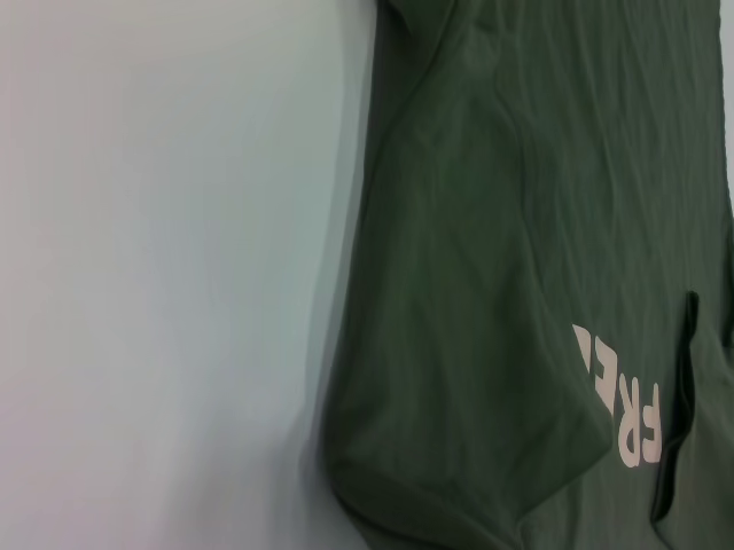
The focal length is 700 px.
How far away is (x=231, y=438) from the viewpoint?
17.4 centimetres

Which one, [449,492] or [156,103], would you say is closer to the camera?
[156,103]

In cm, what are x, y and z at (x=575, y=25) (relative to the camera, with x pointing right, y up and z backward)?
(11.4, 13.5, -37.3)

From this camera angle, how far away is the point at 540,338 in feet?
0.88

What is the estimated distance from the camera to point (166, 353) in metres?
0.16

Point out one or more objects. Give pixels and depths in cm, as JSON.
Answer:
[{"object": "shirt", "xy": [516, 229], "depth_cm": 28.7}]

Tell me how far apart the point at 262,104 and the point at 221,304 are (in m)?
0.06

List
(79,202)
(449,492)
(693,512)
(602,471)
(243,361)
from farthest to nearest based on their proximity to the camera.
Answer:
(693,512), (602,471), (449,492), (243,361), (79,202)

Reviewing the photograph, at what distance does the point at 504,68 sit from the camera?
293 mm

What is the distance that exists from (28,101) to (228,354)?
0.239 feet

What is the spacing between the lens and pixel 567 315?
12.86 inches

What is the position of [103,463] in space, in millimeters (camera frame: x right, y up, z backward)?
(-53, -39, -148)

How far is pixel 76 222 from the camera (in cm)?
14.8

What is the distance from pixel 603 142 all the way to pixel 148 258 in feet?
0.99

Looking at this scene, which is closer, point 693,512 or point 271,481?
point 271,481

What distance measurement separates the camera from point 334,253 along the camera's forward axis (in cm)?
21.1

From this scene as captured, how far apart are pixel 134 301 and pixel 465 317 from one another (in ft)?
0.41

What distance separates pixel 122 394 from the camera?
152mm
